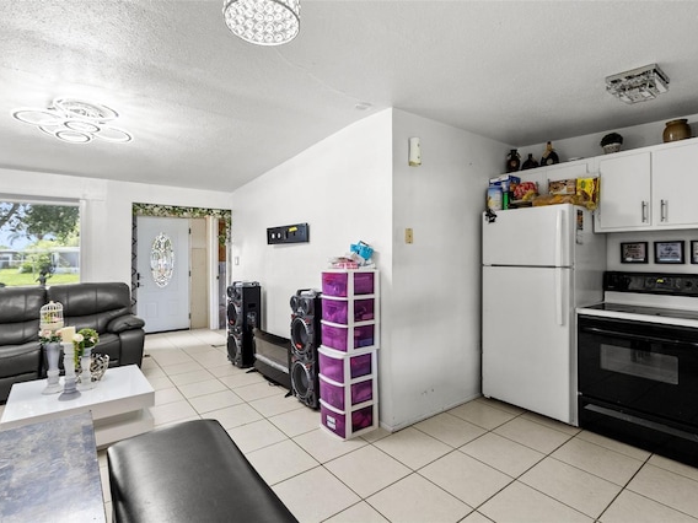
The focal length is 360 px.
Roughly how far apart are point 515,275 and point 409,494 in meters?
1.98

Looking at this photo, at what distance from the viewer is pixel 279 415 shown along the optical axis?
3146mm

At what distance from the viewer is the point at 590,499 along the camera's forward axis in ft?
6.76

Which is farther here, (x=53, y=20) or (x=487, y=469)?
(x=487, y=469)

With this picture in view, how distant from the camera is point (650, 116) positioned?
298cm

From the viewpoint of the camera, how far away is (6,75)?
2.25 metres

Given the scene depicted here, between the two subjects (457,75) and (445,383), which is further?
(445,383)

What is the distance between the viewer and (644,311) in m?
2.79

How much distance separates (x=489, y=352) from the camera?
3409 millimetres

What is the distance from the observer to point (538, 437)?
2.77 metres

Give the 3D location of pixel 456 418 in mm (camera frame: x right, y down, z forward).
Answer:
(910, 1327, 3086)

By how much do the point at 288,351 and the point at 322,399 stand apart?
2.75ft

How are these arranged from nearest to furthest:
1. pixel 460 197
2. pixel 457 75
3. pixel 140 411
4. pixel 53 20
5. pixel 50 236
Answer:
1. pixel 53 20
2. pixel 457 75
3. pixel 140 411
4. pixel 460 197
5. pixel 50 236

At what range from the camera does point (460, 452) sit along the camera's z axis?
8.34ft

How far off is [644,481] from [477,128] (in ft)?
9.38

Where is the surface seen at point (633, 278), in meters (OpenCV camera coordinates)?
(2.45, 0.14, 3.15)

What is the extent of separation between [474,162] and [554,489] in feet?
8.73

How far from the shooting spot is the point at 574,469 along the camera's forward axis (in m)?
2.35

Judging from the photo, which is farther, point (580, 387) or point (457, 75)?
point (580, 387)

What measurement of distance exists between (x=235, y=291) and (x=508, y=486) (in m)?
3.53

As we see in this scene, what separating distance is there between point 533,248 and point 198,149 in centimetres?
342

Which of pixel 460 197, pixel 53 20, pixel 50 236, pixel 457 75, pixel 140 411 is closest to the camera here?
pixel 53 20

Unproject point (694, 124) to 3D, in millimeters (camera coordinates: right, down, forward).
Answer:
(2745, -1088, 2912)
